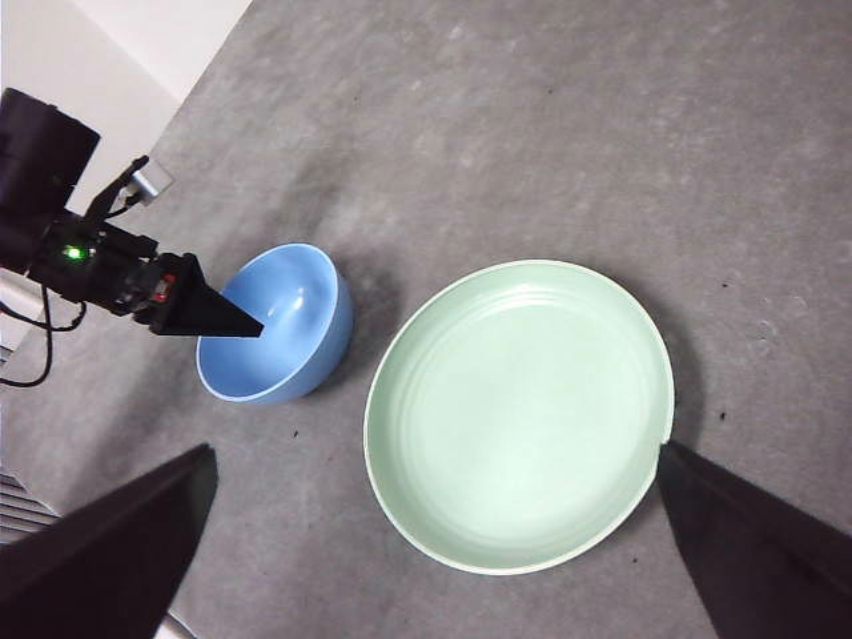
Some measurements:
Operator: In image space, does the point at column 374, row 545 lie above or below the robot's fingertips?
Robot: below
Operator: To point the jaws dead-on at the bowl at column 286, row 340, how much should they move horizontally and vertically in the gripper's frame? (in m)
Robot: 0.128 metres left, 0.131 metres down
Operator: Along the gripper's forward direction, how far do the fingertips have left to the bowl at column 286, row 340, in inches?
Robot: 14.4 inches
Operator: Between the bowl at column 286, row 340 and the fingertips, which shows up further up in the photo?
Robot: the bowl at column 286, row 340
